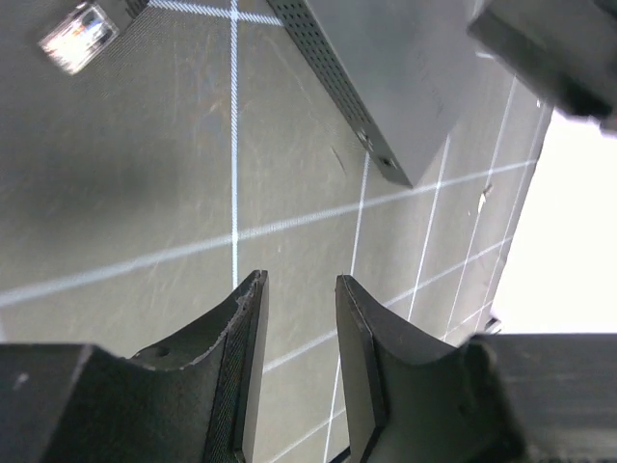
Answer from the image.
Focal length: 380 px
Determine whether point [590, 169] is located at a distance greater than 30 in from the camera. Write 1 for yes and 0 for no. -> 0
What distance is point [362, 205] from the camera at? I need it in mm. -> Around 274 mm.
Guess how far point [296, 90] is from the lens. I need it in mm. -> 201 mm.
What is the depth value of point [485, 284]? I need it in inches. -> Maybe 20.7 in.
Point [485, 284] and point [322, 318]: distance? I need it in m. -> That's roughly 0.331 m.
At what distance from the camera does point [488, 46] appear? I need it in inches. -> The camera is 8.3 in from point [488, 46].
